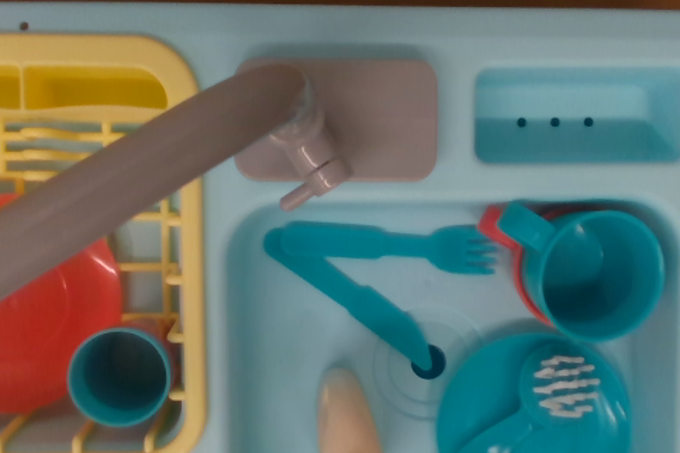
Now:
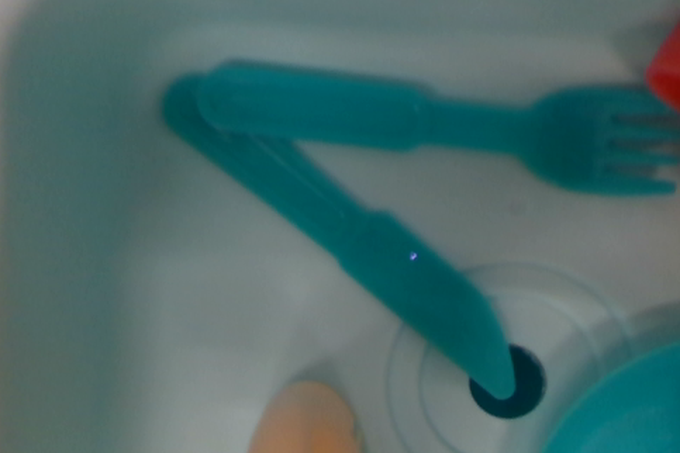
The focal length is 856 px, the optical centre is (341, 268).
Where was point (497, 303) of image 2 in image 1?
[421, 326]
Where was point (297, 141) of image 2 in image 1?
[326, 257]
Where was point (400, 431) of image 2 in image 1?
[380, 388]
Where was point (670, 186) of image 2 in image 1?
[493, 271]
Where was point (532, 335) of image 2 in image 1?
[438, 340]
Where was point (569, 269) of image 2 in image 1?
[453, 308]
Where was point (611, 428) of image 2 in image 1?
[474, 379]
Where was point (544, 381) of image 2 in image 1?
[445, 361]
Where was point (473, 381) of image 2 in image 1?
[413, 363]
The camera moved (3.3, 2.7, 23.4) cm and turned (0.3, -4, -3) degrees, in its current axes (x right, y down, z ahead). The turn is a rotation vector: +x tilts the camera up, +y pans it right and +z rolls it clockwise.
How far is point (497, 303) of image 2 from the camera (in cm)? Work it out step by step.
Match in image 1: (421, 326)
Lens distortion: small
Corrected for the turn = (421, 326) rotated by (-0.3, 4, 3) degrees = (478, 337)
Disparity in y = 337 - 303 = 34 px
Pixels from centre = 337 - 268 = 69 px
Depth = (focal length · move down - pixels from centre · move ahead) / disparity = (856 · 2.7 - 69 · 23.4) / 34 = (2311.2 - 1614.6) / 34 = 696.6 / 34 = 20.5 cm
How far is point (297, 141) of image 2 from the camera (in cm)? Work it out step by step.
Match in image 1: (326, 257)
Lens distortion: small
Corrected for the turn = (326, 257) rotated by (-0.3, 4, 3) degrees = (386, 262)
Disparity in y = 262 - 141 = 121 px
Pixels from centre = 262 - 268 = -6 px
Depth = (focal length · move down - pixels from centre · move ahead) / disparity = (856 · 2.7 - (-6) · 23.4) / 121 = (2311.2 - (-140.4)) / 121 = 2451.6 / 121 = 20.3 cm
